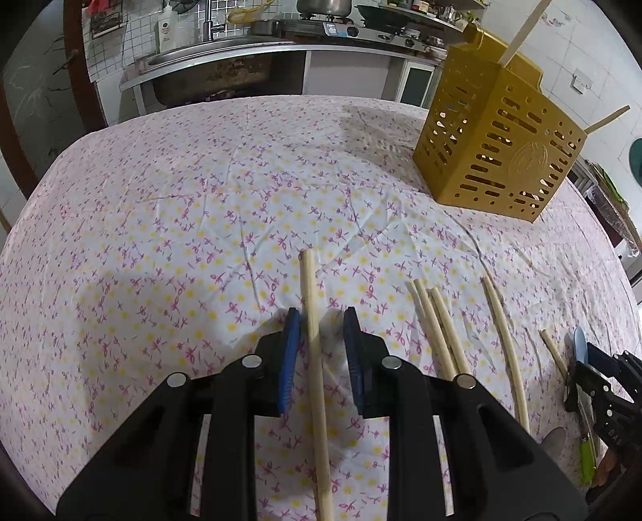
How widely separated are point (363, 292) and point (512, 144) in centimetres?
16.5

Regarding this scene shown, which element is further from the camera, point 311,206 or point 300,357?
point 311,206

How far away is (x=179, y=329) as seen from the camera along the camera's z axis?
0.11m

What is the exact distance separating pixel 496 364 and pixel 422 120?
0.31 metres

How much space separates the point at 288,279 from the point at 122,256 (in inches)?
4.47

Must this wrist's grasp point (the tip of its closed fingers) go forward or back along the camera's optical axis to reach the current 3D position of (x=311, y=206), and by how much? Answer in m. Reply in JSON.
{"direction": "forward", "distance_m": 0.035}

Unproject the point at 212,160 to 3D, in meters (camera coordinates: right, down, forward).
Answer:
(-0.091, -0.080, 0.185)

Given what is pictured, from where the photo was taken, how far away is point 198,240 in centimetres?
14.0

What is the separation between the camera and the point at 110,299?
0.11m

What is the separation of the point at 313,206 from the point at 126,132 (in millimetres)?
286

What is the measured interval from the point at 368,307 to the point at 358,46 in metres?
1.04

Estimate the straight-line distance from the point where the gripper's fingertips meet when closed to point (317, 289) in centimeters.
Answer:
1.6

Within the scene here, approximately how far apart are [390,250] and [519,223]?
0.565 ft

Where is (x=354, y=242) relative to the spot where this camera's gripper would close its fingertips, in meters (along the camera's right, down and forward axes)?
(0.021, -0.043, 0.023)

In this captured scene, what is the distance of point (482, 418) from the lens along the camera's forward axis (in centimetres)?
4.7

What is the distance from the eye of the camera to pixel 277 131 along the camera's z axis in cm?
21.8

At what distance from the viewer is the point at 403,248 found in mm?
155

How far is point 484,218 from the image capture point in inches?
7.42

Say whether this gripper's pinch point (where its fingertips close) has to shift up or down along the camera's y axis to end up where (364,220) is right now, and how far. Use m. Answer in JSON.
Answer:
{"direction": "up", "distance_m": 0.058}

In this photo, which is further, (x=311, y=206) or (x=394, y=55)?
(x=394, y=55)

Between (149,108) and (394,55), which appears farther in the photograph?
(394,55)

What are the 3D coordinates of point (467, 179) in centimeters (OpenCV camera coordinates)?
(11.9, -6.2, 16.9)

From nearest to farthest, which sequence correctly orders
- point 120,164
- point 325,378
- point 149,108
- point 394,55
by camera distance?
point 325,378 < point 120,164 < point 149,108 < point 394,55

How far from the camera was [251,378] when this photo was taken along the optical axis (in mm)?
65

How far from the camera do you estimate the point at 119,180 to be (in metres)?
0.16

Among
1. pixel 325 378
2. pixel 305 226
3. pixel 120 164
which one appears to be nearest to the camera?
pixel 325 378

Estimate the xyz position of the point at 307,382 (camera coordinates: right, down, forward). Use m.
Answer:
(-0.006, 0.059, 0.105)
